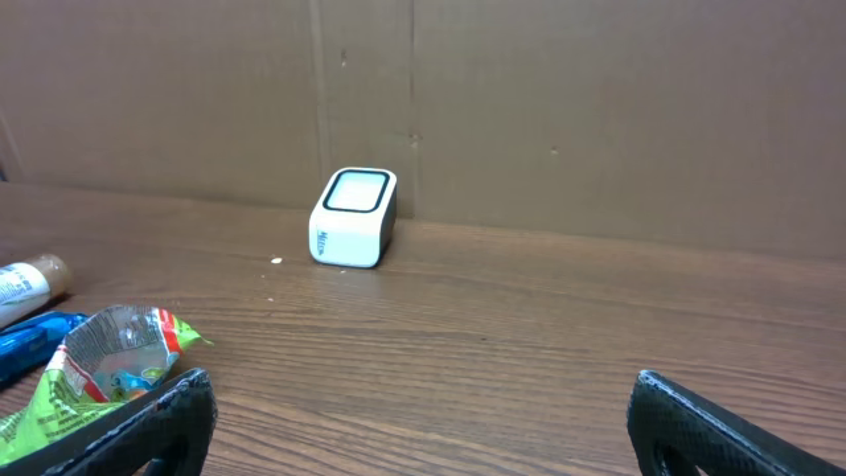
Q1. Is the end effector positioned to the right of the green packet at pixel (115, 356)?
A1. yes

Q2. Which direction must the blue packet at pixel (31, 339) be moved, horizontally, to be centred in the photograph?
A2. right

